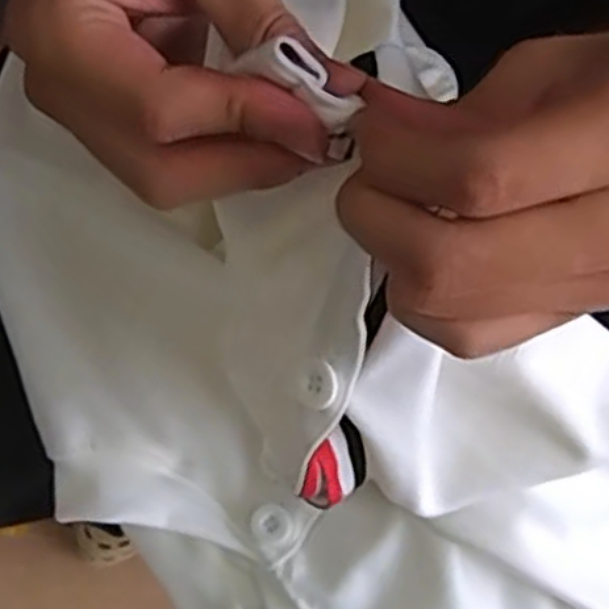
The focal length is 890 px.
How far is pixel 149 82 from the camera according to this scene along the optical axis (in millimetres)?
225

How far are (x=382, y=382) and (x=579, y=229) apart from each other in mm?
110

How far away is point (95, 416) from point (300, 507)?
0.097m

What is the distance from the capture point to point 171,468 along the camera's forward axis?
39.2 centimetres

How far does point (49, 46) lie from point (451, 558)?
10.05 inches

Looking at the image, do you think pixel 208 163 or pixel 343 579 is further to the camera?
pixel 343 579

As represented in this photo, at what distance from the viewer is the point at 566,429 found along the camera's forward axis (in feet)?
1.105

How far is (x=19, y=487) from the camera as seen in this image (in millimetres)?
436

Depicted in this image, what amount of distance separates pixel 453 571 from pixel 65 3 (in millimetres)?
265

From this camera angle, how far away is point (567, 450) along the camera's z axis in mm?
338

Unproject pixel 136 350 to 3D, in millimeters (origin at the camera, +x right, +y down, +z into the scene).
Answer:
(-75, 20, 391)

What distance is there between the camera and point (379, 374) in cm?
30.0

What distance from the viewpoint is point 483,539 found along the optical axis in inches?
14.22

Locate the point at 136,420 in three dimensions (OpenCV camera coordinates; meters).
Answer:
(-0.074, 0.050, 0.387)

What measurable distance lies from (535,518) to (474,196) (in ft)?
0.649

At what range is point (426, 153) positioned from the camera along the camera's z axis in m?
0.207

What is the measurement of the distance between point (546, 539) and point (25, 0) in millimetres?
278

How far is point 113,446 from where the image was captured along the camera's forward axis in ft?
1.254

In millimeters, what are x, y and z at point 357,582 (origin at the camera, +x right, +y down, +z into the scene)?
(21, 115, 379)

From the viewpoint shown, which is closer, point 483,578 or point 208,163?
point 208,163
